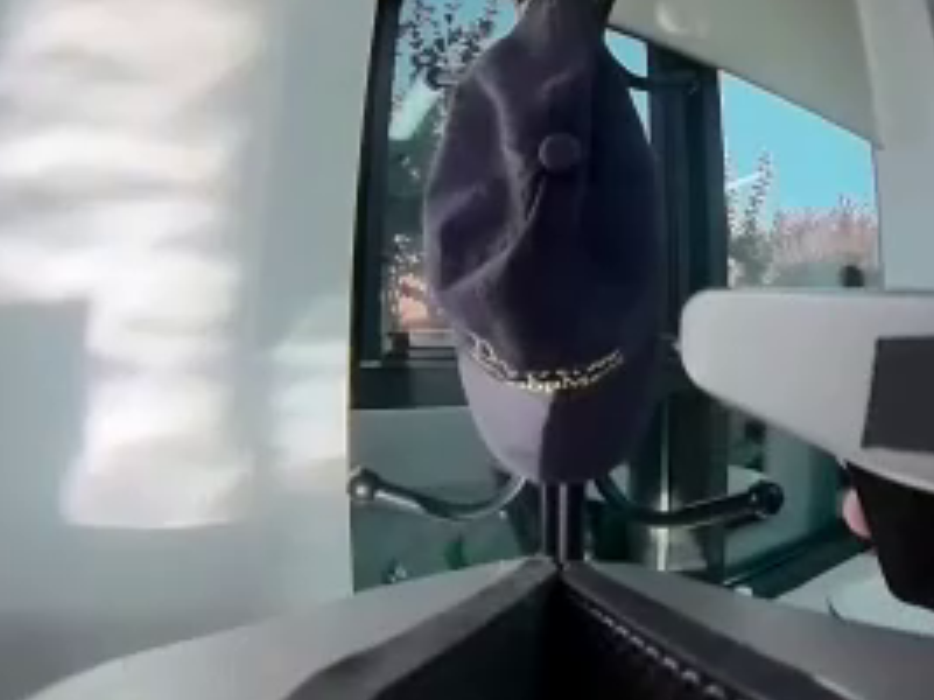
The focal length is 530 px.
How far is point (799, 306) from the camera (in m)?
0.093
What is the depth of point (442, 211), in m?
0.255
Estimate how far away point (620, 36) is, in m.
1.038
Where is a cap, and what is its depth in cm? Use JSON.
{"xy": [547, 271], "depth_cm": 21.0}
